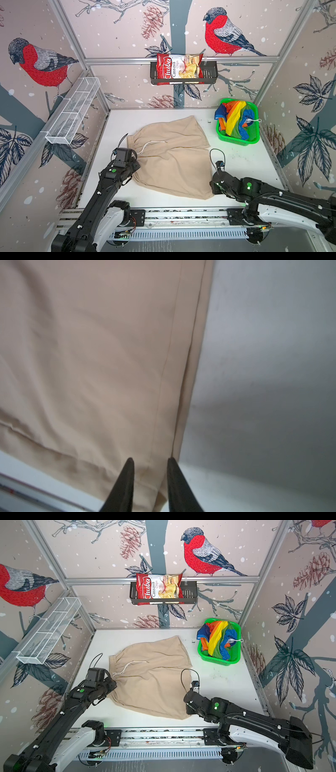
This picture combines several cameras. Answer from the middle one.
the beige shorts at (x=81, y=358) left or right of hand = Left.
TCP vertical move in camera frame for the beige shorts at (x=81, y=358) = Up.
end effector to the beige shorts at (x=81, y=358) axial = 4.0 in.
